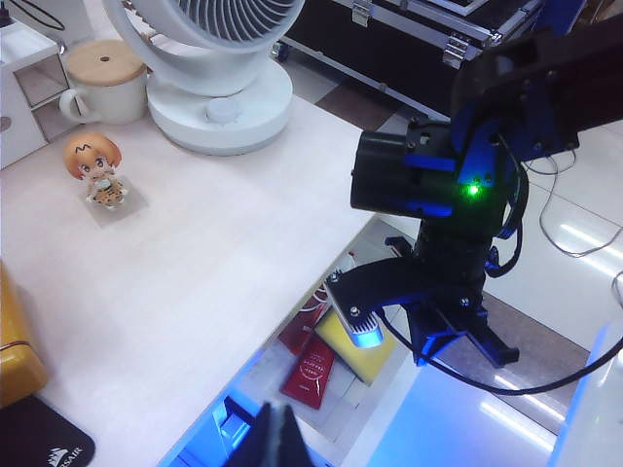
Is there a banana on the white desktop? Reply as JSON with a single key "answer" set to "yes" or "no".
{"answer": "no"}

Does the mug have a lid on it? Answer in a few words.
Yes, it does.

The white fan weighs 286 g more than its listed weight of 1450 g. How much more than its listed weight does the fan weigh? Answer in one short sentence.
The fan weighs 286 g more than its listed weight.

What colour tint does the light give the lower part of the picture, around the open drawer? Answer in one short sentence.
The light there has a strong blue tint.

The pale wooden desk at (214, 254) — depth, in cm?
52 cm

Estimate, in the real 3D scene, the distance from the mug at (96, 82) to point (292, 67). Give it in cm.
173 cm

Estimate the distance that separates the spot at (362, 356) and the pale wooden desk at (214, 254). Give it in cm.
24 cm

